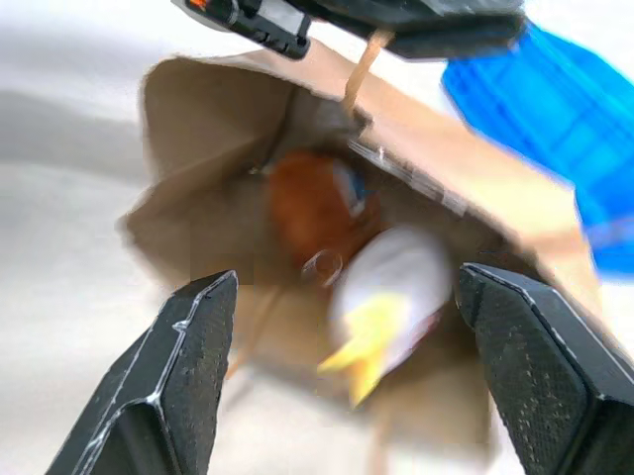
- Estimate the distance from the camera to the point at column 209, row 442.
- about 0.074 m
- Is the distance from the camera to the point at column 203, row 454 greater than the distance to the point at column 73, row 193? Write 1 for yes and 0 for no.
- 0
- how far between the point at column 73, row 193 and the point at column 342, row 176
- about 0.153 m
